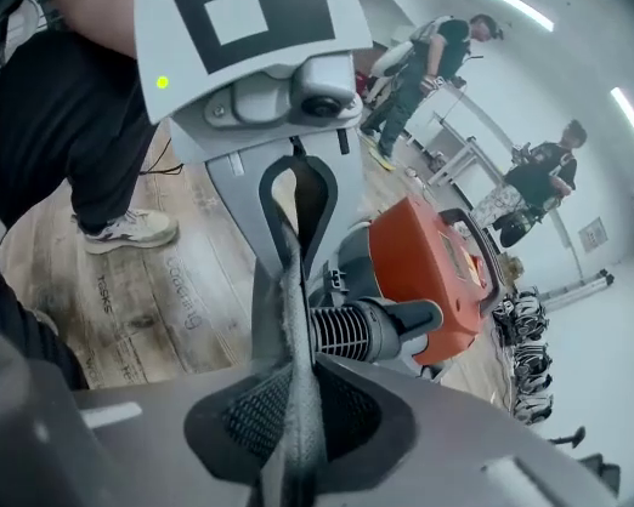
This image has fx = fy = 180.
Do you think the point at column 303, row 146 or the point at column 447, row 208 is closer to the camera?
The point at column 303, row 146.
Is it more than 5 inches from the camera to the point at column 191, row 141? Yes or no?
no
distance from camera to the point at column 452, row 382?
That's 28.0 inches.
